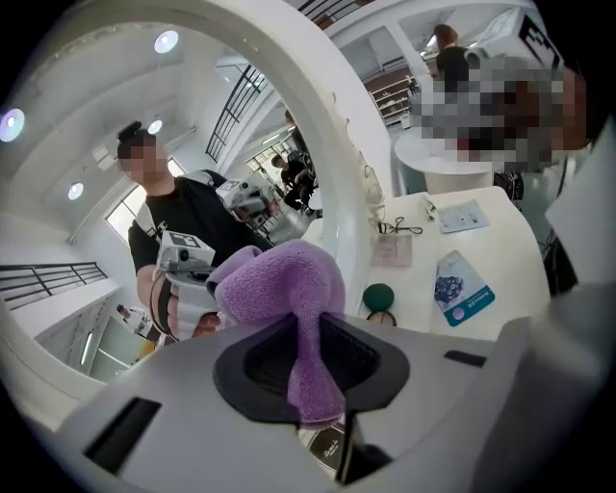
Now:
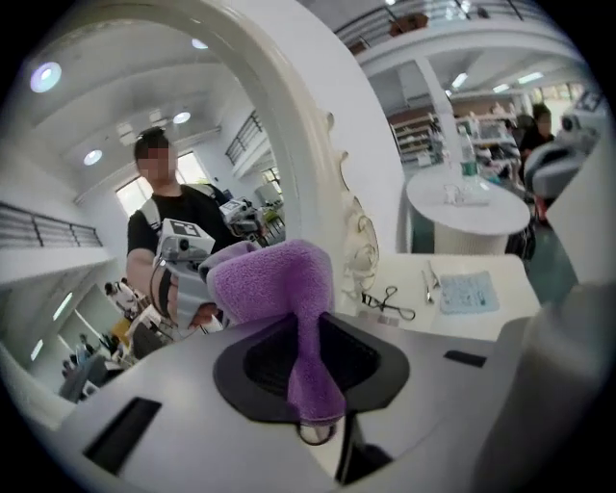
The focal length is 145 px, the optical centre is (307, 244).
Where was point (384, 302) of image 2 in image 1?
[397, 227]
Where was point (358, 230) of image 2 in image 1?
[365, 176]
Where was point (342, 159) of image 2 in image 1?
[346, 123]
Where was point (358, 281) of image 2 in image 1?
[374, 212]
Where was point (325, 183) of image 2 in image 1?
[342, 138]
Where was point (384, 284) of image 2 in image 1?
[393, 216]
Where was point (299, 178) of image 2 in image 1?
[324, 137]
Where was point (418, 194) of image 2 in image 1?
[405, 151]
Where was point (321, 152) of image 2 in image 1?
[335, 119]
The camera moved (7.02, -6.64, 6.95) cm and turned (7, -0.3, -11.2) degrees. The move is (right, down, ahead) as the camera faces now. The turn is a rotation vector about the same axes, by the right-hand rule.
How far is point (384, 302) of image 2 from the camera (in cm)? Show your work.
In image 1: (397, 227)
Lens distortion: too large to triangulate
Depth ≈ 24.0 cm
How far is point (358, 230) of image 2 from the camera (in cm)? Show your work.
In image 1: (365, 176)
Lens distortion: too large to triangulate
Depth ≈ 24.5 cm
